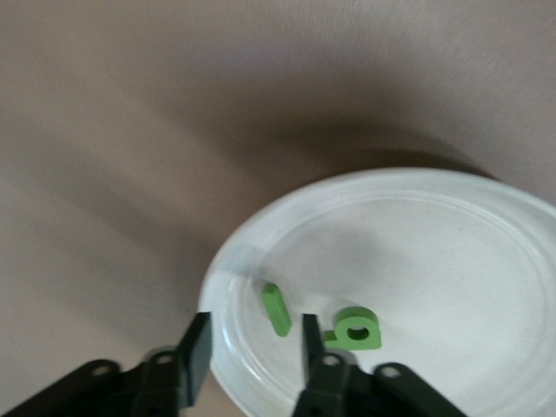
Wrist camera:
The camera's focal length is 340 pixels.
From the viewpoint of this photo, pixel (362, 63) is 14 centimeters away.
Pixel (95, 297) has a depth from the camera of 22 centimeters.
Pixel (393, 114) has a depth from the camera of 14 centimeters.
In the depth comparison of pixel (530, 51) and pixel (127, 26), the closer one is pixel (530, 51).
As for pixel (514, 311) and pixel (300, 382), the farther away is pixel (300, 382).
A string stretched from pixel (530, 51) to pixel (393, 114) would measure 5 centimeters.
